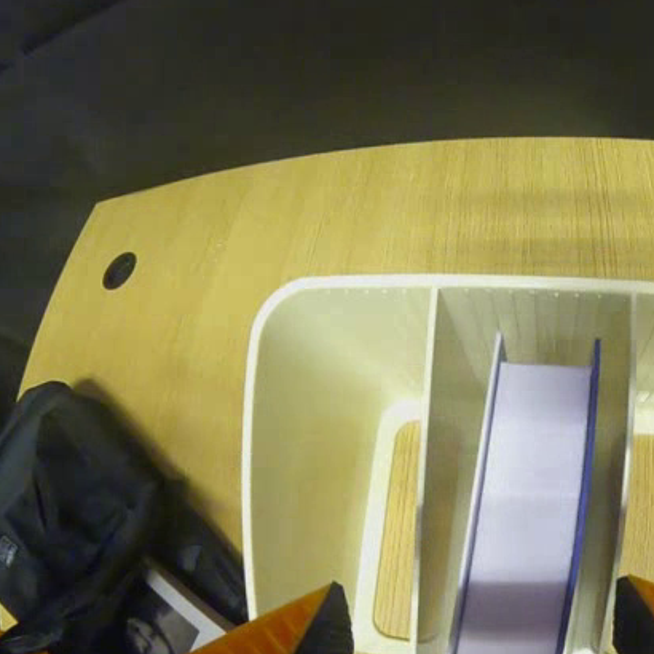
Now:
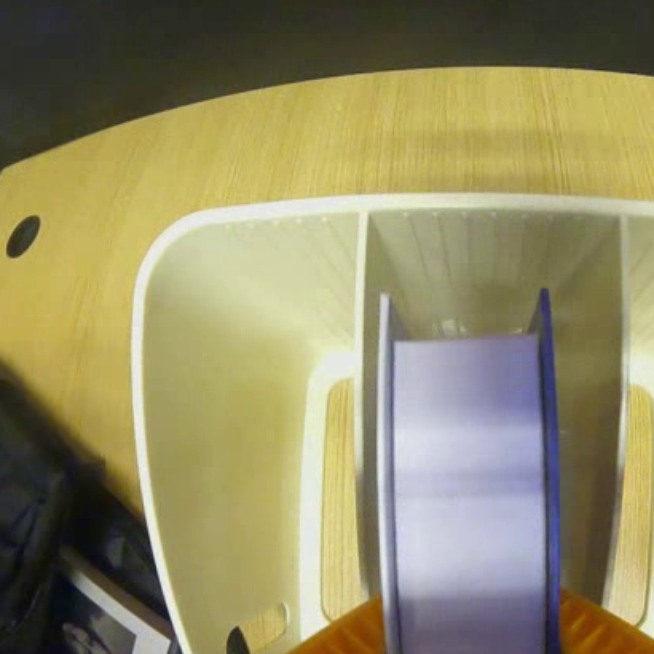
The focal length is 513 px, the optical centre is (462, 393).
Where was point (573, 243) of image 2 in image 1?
[604, 310]
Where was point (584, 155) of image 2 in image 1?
[632, 221]
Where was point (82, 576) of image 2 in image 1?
[156, 576]
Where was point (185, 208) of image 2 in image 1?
[274, 258]
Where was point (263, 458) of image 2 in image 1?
[338, 482]
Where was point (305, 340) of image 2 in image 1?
[380, 386]
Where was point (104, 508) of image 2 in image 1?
[184, 519]
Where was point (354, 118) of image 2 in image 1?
[427, 183]
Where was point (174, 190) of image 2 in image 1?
[264, 241]
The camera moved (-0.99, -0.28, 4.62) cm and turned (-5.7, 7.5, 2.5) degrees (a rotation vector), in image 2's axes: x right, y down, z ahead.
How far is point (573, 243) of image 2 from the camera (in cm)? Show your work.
Match in image 1: (604, 310)
Lens distortion: too large to triangulate
Depth by eye ~ 16.7 cm
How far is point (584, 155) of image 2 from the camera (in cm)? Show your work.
Match in image 1: (632, 221)
Lens distortion: too large to triangulate
Depth by eye ~ 35.2 cm
